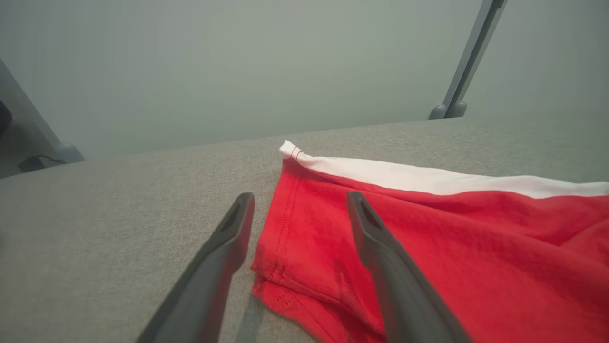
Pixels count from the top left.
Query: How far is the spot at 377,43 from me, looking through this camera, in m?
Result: ~0.492 m
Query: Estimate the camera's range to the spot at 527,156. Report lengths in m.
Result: ~0.264 m
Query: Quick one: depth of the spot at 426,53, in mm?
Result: ~532 mm
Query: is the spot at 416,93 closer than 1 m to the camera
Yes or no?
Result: yes
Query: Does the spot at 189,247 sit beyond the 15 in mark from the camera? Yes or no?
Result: no
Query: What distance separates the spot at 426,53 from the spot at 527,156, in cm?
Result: ~38.1 cm
